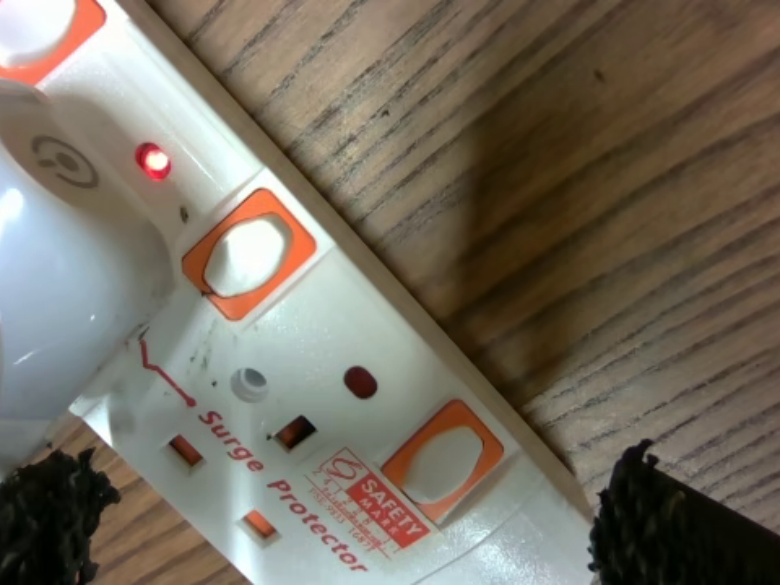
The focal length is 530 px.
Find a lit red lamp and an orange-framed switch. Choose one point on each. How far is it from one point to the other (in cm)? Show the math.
Lit red lamp: at (153, 160), depth ≈ 9.5 cm
Orange-framed switch: at (246, 257), depth ≈ 9.7 cm
Offset across the image ≈ 2.4 cm
Depth offset = 9.7 - 9.5 = 0.2 cm
Total distance = sqrt(offset across the image^2 + depth offset^2) = sqrt(2.4^2 + 0.2^2) = 2.4 cm
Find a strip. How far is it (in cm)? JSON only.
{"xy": [325, 408], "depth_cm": 10.2}
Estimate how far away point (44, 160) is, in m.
0.07
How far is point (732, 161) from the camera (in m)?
0.10
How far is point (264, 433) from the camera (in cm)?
10.5
